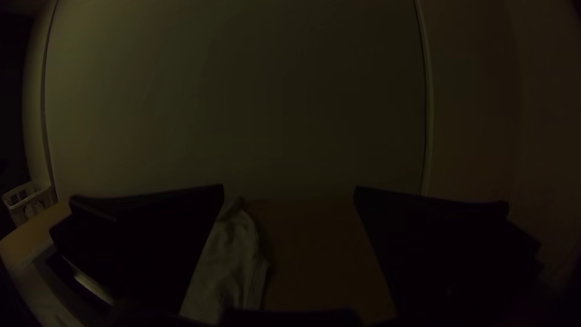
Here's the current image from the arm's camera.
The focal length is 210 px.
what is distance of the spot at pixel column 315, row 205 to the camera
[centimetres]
Roughly 53.4 cm.
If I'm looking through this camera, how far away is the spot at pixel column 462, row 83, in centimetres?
Roughly 48.8 cm.
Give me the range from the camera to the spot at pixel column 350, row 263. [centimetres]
Roughly 29.9 cm.
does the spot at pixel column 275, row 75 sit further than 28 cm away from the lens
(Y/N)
Y.
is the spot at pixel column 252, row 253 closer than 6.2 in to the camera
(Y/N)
N.
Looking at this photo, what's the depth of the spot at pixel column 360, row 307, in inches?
Roughly 7.9 in.
